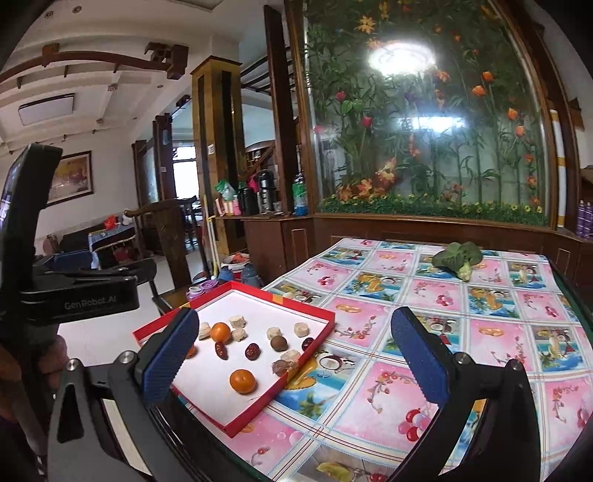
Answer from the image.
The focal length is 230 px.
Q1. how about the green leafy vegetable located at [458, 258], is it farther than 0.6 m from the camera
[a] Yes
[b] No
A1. [b] No

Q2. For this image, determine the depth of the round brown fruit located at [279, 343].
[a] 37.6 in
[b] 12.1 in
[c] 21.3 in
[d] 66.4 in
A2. [b] 12.1 in

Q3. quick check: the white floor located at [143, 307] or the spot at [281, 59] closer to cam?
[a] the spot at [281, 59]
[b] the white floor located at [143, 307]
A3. [a] the spot at [281, 59]

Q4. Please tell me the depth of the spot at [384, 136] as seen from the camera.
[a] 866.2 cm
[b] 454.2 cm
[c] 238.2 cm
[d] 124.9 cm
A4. [d] 124.9 cm

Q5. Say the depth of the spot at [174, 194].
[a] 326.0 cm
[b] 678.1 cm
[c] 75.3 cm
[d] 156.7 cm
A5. [a] 326.0 cm

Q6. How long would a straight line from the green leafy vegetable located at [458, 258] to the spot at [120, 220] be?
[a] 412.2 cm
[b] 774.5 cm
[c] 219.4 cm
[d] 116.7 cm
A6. [a] 412.2 cm

